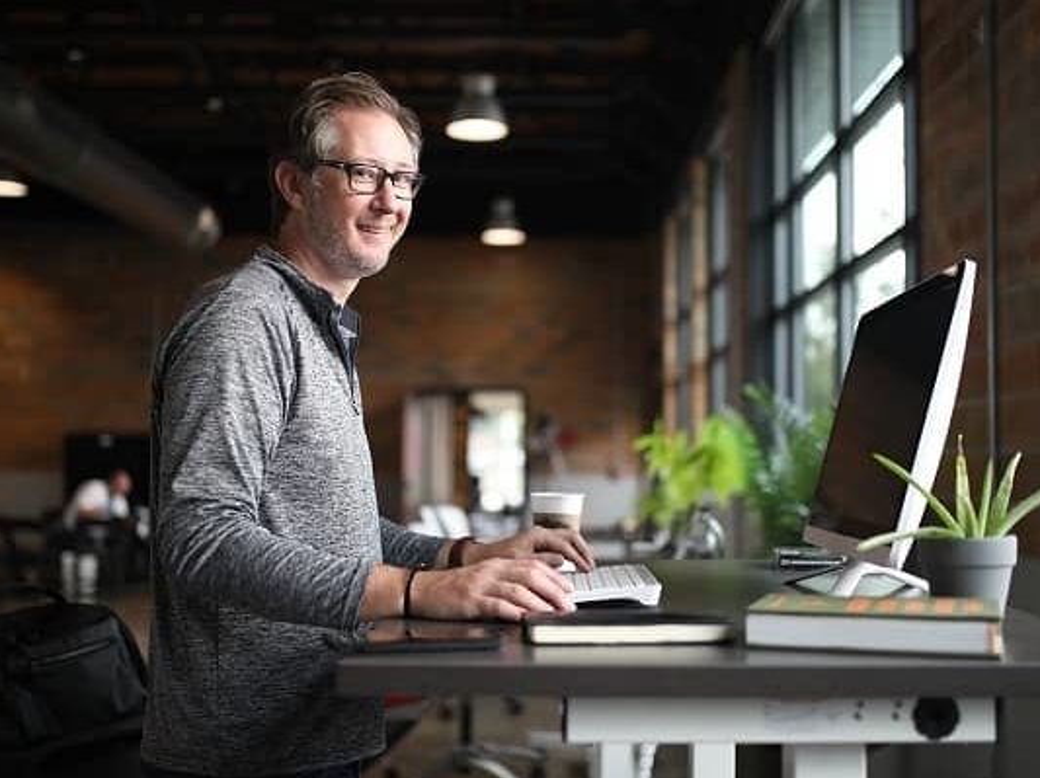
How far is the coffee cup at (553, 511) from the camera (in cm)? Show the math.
Opposite edges: (528, 511), (583, 511)
Real span across the line of sight ≈ 8.4 cm
Apparent span = 583 - 528 = 55 px
Focal length ≈ 1430 px
Distance from the camera = focal length · real span / apparent span = 1430 · 8.4 / 55 = 218.4 cm
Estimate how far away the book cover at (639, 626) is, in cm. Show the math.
Opposite edges: (523, 626), (730, 625)
Real span across the line of sight ≈ 22.2 cm
Apparent span = √((730 - 523)² + (626 - 625)²) = 207 px
Distance from the camera = focal length · real span / apparent span = 1430 · 22.2 / 207 = 153.4 cm
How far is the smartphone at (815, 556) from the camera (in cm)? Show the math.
Opposite edges: (773, 558), (847, 557)
Real span across the line of sight ≈ 13.1 cm
Apparent span = √((847 - 773)² + (558 - 557)²) = 74 px
Distance from the camera = focal length · real span / apparent span = 1430 · 13.1 / 74 = 253.1 cm
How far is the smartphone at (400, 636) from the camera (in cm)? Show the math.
Opposite edges: (323, 638), (500, 634)
Real span across the line of sight ≈ 18.8 cm
Apparent span = √((500 - 323)² + (638 - 634)²) = 177 px
Distance from the camera = focal length · real span / apparent span = 1430 · 18.8 / 177 = 151.9 cm
